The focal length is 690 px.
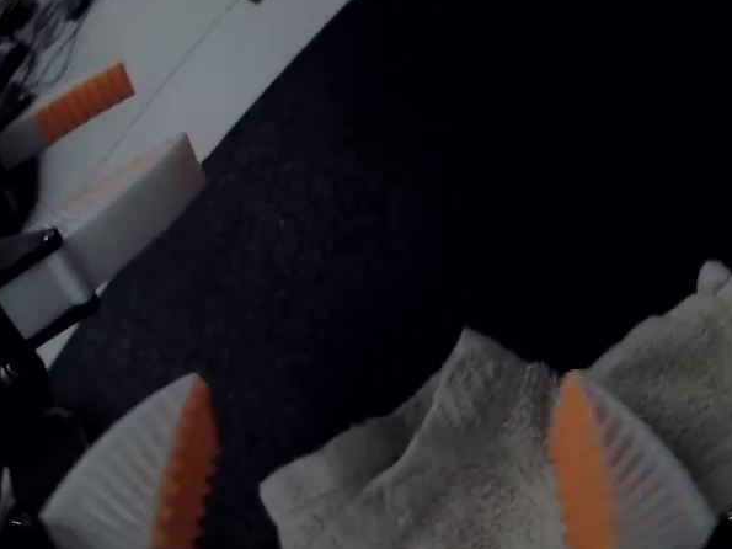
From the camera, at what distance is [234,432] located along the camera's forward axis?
31.2cm

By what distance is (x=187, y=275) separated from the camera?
391 millimetres

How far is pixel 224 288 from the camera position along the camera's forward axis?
36.2cm

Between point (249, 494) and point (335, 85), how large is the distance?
227 millimetres

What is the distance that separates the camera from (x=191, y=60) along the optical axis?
55.8cm

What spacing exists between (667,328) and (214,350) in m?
0.23

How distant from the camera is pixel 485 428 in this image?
16.8 cm

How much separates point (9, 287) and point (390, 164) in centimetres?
21.7

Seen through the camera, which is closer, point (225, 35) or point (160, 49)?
point (225, 35)

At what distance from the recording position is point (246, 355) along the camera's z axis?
12.96 inches

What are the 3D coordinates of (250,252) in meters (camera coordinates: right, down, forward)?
(-0.062, -0.012, 0.361)

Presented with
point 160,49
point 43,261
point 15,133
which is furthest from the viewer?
point 160,49

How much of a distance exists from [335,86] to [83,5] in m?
0.89

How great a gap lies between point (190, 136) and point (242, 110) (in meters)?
0.06

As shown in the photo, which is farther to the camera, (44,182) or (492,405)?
(44,182)

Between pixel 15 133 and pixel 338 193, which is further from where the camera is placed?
pixel 338 193

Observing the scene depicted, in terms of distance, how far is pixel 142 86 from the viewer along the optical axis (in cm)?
61.0

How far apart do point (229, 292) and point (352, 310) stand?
90 mm

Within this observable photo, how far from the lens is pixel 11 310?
136 mm

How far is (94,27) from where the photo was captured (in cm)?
88.5

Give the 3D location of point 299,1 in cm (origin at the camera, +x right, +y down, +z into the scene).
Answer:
(-5.1, -20.9, 48.1)

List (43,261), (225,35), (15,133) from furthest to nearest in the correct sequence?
(225,35)
(15,133)
(43,261)

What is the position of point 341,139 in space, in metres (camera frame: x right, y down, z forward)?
(-0.013, -0.071, 0.352)
